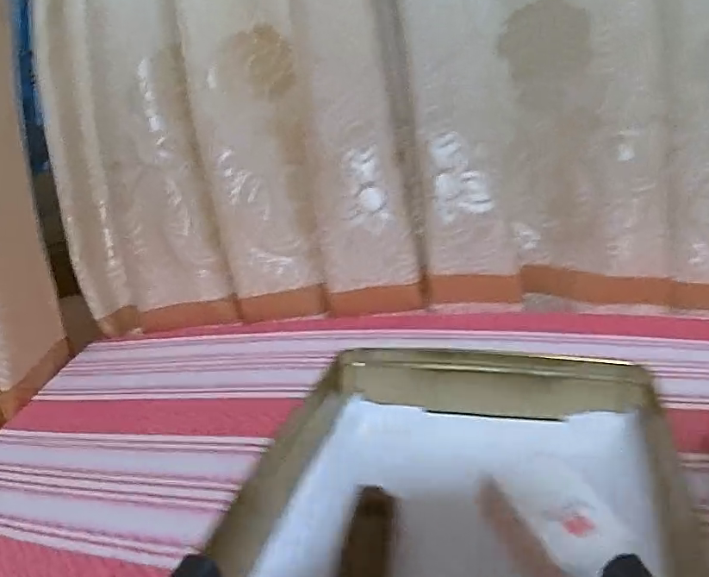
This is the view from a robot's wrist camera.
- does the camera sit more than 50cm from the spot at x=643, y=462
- No
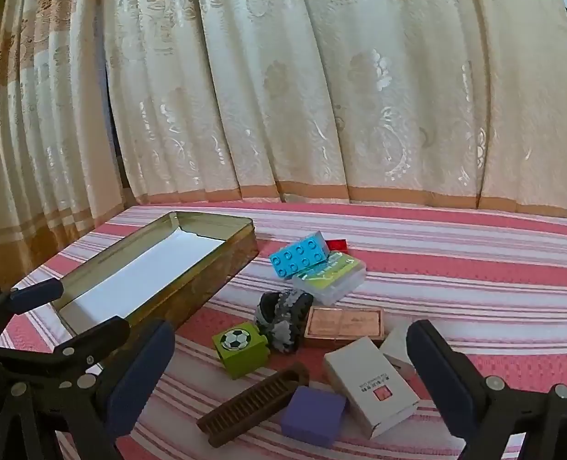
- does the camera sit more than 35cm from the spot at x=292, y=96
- Yes
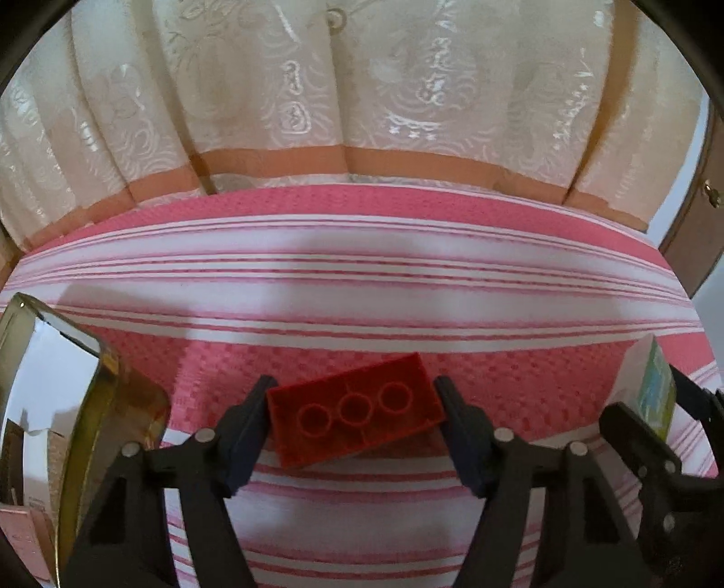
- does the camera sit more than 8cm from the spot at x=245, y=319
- Yes
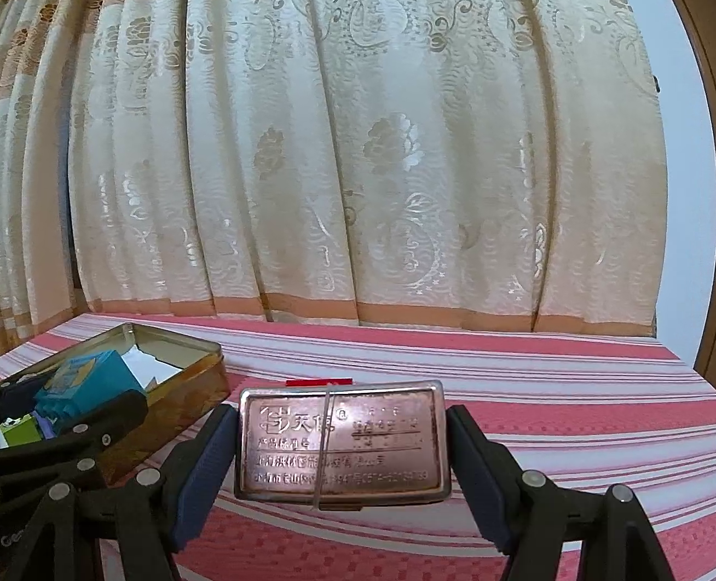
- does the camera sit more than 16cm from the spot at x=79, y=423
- No
